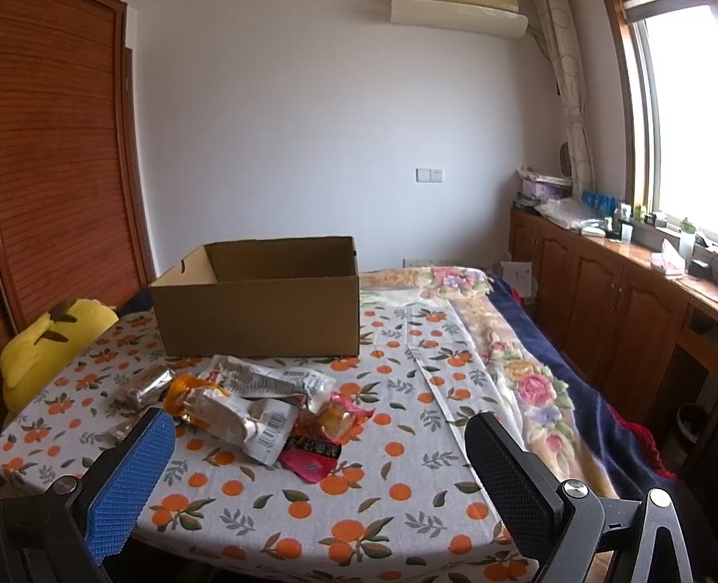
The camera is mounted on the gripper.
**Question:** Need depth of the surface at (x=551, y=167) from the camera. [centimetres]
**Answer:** 211.1 cm

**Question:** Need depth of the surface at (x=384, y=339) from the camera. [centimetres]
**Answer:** 54.6 cm

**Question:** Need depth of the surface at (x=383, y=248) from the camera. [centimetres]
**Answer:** 230.6 cm

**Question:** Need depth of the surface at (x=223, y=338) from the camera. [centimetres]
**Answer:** 47.7 cm

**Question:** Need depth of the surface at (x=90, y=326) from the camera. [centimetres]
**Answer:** 65.3 cm

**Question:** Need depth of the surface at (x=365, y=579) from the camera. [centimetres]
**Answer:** 21.9 cm

